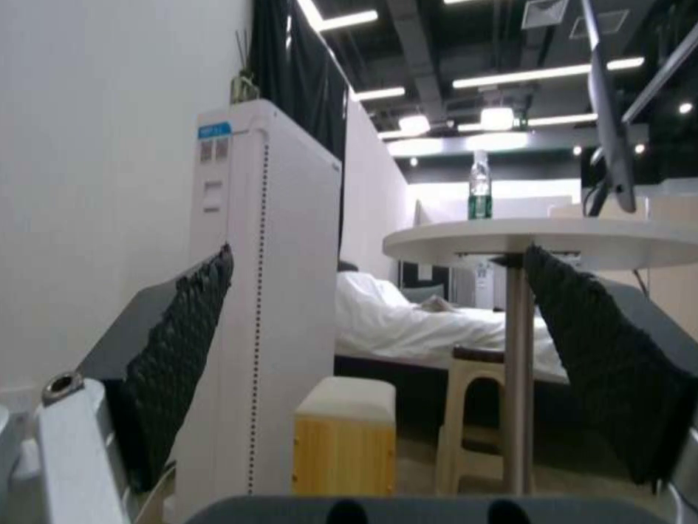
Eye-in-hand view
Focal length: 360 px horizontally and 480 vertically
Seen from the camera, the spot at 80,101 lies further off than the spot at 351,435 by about 0.27 m.
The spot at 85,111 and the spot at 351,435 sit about 1.09 m from each other.
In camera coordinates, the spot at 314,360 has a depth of 1.33 m.
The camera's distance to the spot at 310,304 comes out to 1.29 m.
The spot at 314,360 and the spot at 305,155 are 0.55 m apart.
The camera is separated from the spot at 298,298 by 1.22 m.
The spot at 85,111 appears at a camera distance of 1.11 m.
